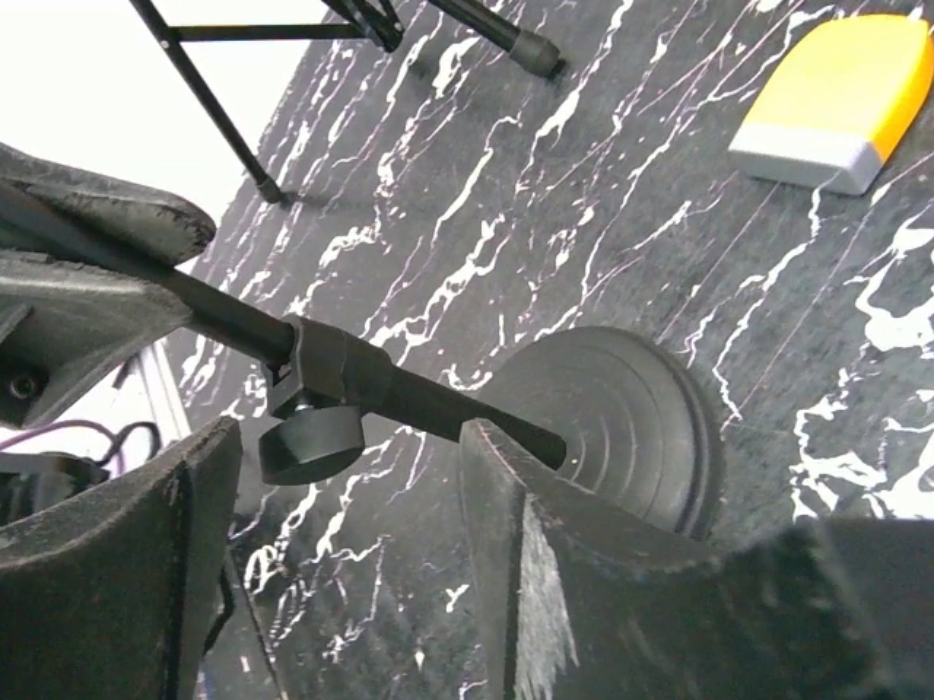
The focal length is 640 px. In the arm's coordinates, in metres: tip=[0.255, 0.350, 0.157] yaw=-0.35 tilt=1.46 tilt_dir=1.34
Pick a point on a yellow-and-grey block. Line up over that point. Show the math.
Yellow-and-grey block: pixel (836, 105)
Where the gripper would land: (351, 432)
Error right in the image ≈ 0.108 m
Error up in the image ≈ 0.109 m
Image right, in the arm's axes = (cos(yaw), sin(yaw)) = (cos(-0.35), sin(-0.35)) = (0.939, -0.343)
Image up, in the arm's axes = (-sin(yaw), cos(yaw)) = (0.343, 0.939)
Move = error right × image right + error up × image up = 0.108 × (0.939, -0.343) + 0.109 × (0.343, 0.939) = (0.139, 0.065) m
Goal = tip + move = (0.255, 0.350) + (0.139, 0.065) = (0.394, 0.415) m
Length of the move = √(0.139² + 0.065²) = 0.153 m
Lined up to begin with (within 0.02 m)? 0.153 ≥ 0.02, so no
